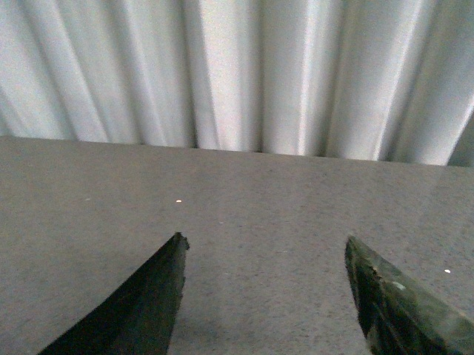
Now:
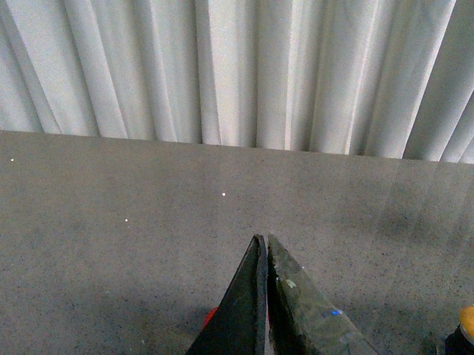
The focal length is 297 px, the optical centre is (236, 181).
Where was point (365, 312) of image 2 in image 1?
out of view
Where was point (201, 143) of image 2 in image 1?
[195, 147]
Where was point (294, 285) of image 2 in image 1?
on the gripper
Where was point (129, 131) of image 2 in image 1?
[108, 134]
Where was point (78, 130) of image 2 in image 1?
[48, 133]
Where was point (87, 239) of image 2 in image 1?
[35, 293]
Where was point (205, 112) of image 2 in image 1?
[198, 115]
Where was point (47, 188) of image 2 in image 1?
out of view
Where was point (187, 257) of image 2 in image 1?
hidden
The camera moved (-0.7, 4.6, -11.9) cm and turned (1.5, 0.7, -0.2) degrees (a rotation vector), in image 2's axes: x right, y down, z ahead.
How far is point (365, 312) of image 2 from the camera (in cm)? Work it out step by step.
In image 1: out of view, so can't triangulate
Estimated depth: about 33.9 cm
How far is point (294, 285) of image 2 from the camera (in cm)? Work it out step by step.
In image 1: it moves with the camera, so can't triangulate
Estimated depth: about 7.3 cm
